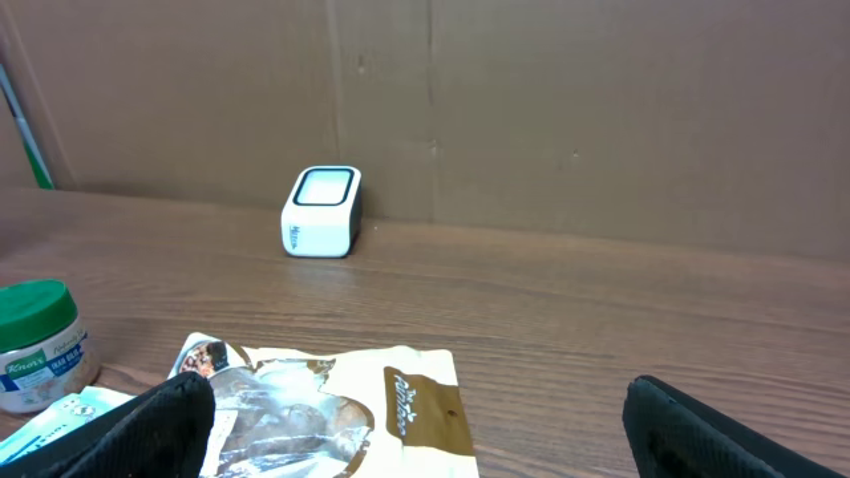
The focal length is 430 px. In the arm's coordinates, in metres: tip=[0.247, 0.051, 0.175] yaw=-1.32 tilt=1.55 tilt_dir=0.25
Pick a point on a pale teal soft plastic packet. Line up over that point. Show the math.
Pale teal soft plastic packet: pixel (84, 405)
Where the gripper would land: below the image
Offset right in the image: about -0.244 m
Offset up in the image: about 0.150 m
Image right, in the arm's axes = (cos(yaw), sin(yaw)) = (cos(-1.32), sin(-1.32)) = (0.248, -0.969)
Image up, in the arm's axes = (-sin(yaw), cos(yaw)) = (0.969, 0.248)
Move = offset right * image right + offset up * image up = -0.244 * (0.248, -0.969) + 0.150 * (0.969, 0.248) = (0.085, 0.274) m
Target = tip + move = (0.247, 0.051) + (0.085, 0.274) = (0.332, 0.325) m
Distance to move = sqrt(0.085^2 + 0.274^2) = 0.287 m
Lined up to begin with (within 0.02 m)? 0.287 >= 0.02, so no
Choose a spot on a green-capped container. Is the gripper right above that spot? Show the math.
Green-capped container: pixel (48, 357)
Where the gripper would land: below the image
Offset right in the image: about -0.285 m
Offset up in the image: about 0.178 m
Image right, in the arm's axes = (cos(yaw), sin(yaw)) = (cos(-1.32), sin(-1.32)) = (0.248, -0.969)
Image up, in the arm's axes = (-sin(yaw), cos(yaw)) = (0.969, 0.248)
Move = offset right * image right + offset up * image up = -0.285 * (0.248, -0.969) + 0.178 * (0.969, 0.248) = (0.102, 0.320) m
Target = tip + move = (0.247, 0.051) + (0.102, 0.320) = (0.349, 0.371) m
Distance to move = sqrt(0.102^2 + 0.320^2) = 0.336 m
Lined up (within 0.02 m)? 0.336 >= 0.02, so no
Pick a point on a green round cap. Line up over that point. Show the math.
Green round cap: pixel (36, 303)
Where the gripper would land: below the image
Offset right in the image: about -0.292 m
Offset up in the image: about 0.195 m
Image right, in the arm's axes = (cos(yaw), sin(yaw)) = (cos(-1.32), sin(-1.32)) = (0.248, -0.969)
Image up, in the arm's axes = (-sin(yaw), cos(yaw)) = (0.969, 0.248)
Move = offset right * image right + offset up * image up = -0.292 * (0.248, -0.969) + 0.195 * (0.969, 0.248) = (0.117, 0.331) m
Target = tip + move = (0.247, 0.051) + (0.117, 0.331) = (0.364, 0.382) m
Distance to move = sqrt(0.117^2 + 0.331^2) = 0.351 m
Lined up to begin with (within 0.02 m)? 0.351 >= 0.02, so no
